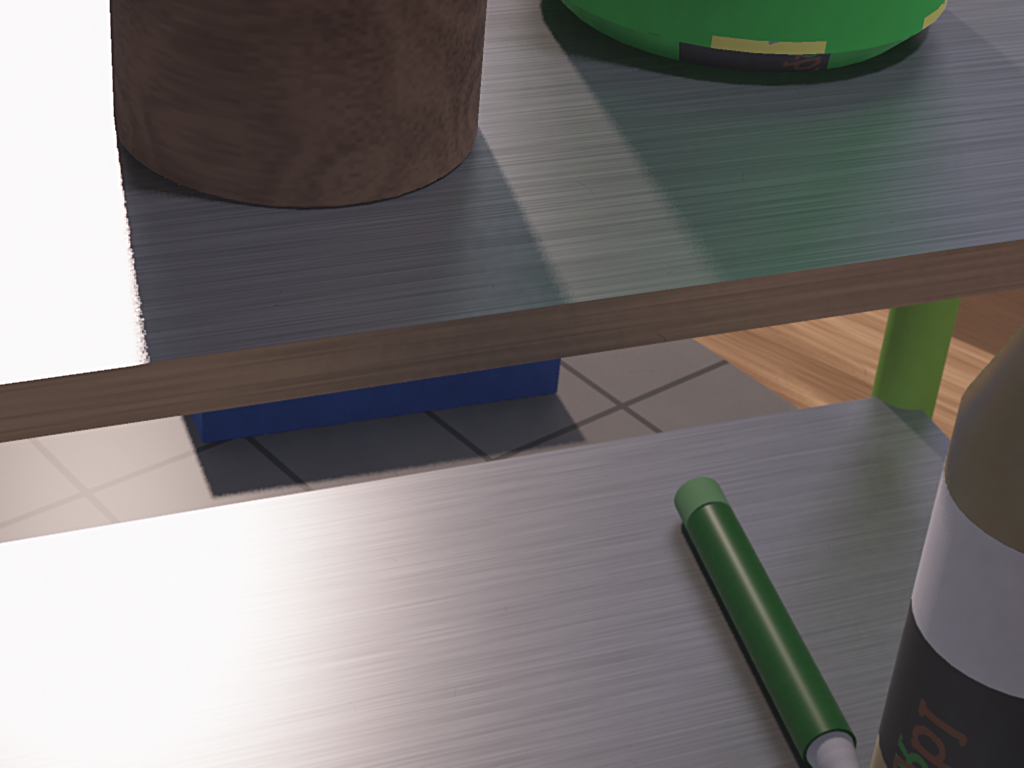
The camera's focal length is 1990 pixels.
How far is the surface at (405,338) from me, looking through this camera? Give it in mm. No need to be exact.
About 255 mm.

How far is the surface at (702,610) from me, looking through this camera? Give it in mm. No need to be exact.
About 500 mm.

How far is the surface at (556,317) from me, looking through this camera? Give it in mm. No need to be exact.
About 263 mm.

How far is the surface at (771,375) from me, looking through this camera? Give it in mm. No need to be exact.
About 613 mm.

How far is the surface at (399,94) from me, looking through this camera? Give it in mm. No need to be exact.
About 273 mm.

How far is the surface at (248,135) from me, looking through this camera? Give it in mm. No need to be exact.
About 271 mm.

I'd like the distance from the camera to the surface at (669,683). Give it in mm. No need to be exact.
About 477 mm.

